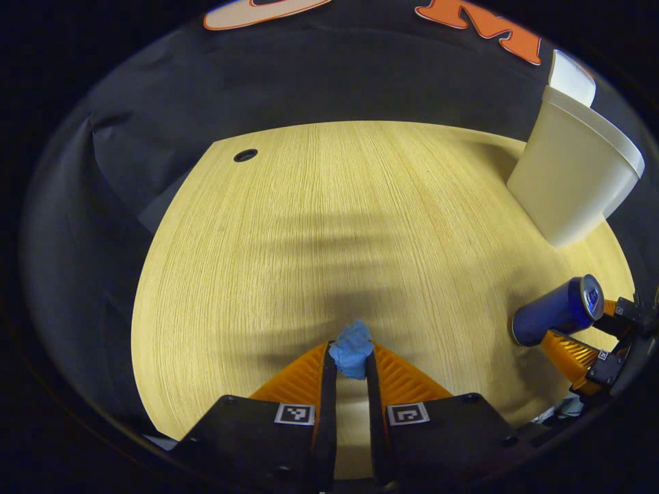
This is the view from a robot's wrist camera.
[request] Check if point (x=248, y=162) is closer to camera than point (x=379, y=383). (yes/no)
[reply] no
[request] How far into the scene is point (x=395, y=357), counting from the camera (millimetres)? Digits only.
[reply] 106
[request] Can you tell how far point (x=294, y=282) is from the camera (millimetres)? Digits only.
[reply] 216
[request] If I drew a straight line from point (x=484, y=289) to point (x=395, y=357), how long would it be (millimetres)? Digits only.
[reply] 157
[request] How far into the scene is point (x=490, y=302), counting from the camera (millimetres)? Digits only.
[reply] 181
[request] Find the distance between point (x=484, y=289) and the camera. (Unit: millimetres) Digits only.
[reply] 191
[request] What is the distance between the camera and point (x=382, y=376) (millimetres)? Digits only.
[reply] 88
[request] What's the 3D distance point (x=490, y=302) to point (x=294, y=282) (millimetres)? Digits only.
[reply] 211
